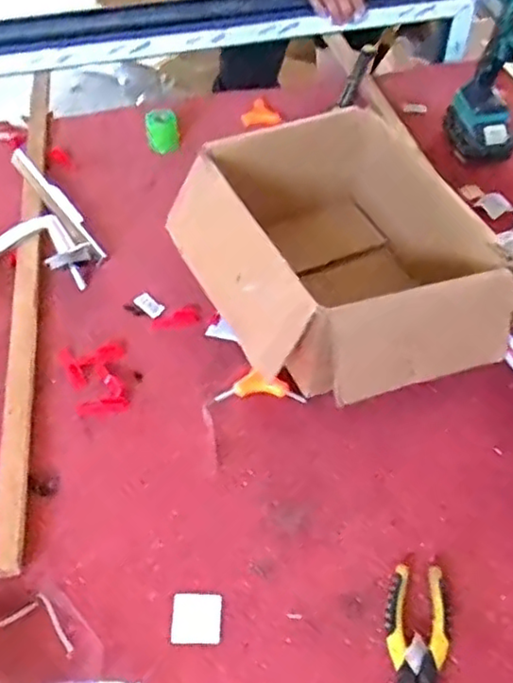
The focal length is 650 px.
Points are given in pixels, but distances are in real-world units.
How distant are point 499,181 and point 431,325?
1.387 ft

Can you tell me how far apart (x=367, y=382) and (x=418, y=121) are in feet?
2.021

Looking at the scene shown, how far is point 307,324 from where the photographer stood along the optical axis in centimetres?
66.6

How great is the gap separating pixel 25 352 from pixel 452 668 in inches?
22.33

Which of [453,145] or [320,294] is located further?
[453,145]

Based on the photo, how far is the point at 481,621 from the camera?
61.7 cm

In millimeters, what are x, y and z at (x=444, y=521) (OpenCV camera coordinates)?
(199, 192, 676)

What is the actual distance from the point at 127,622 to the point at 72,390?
276 millimetres

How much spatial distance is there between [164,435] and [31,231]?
349mm

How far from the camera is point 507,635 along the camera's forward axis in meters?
0.611

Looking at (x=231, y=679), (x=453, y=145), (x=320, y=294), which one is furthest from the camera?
(x=453, y=145)

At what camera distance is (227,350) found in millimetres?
801

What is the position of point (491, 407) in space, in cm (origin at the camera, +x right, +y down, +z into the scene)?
(26.7, 7.5, 72.7)

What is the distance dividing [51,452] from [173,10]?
1.051 m

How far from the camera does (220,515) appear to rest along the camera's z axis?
2.202 feet

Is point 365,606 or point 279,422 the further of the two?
point 279,422

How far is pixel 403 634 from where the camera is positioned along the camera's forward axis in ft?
1.918

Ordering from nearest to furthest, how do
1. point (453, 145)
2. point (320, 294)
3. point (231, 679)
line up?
1. point (231, 679)
2. point (320, 294)
3. point (453, 145)

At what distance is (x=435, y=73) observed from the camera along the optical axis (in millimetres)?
1119

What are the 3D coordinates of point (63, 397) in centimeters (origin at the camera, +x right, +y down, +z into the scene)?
(-22.2, 6.5, 75.6)

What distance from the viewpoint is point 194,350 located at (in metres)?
0.809

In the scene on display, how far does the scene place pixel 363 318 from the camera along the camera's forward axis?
644mm
